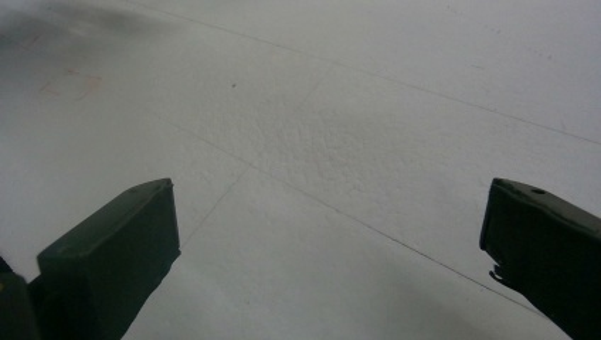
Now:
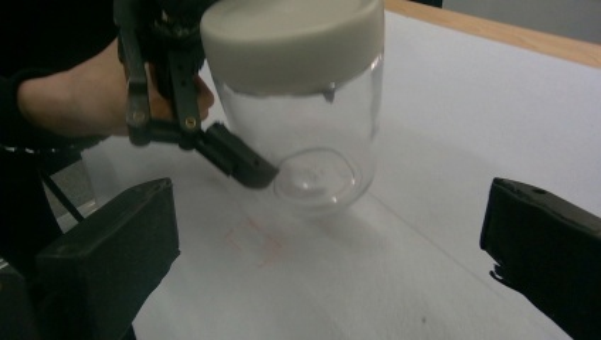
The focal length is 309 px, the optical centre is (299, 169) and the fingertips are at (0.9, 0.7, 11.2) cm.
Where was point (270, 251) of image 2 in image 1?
[90, 86]
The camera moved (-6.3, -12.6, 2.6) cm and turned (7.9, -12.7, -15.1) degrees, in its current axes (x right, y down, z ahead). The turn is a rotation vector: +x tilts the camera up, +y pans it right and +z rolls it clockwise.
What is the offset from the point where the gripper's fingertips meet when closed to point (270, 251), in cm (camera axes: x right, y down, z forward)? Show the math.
In image 1: (90, 86)
Lens distortion: small
Without the rotation = (90, 86) rotated by (-7.9, 12.7, 15.1) degrees = (201, 100)
Disparity in y = 100 - 251 = -151 px
Pixels from centre = 100 - 169 = -69 px
Depth = (focal length · move down - pixels from centre · move ahead) / disparity = (309 · (-12.6) - (-69) · 2.6) / (-151) = (-3893.4 - (-179.4)) / (-151) = -3714 / (-151) = 24.6 cm
Right of the camera = (x - centre x) · depth / focal length = (270 - 299) · 24.6 / 309 = -2.3 cm
Down from the camera = (y - centre y) · depth / focal length = (251 - 169) · 24.6 / 309 = 6.5 cm
Offset = (right, down, depth) - fingertips = (-2.3, 6.5, 24.6) - (0.9, 0.7, 11.2) = (-3.2, 5.8, 13.4) cm
If I closed now, would that point be between the fingertips? no
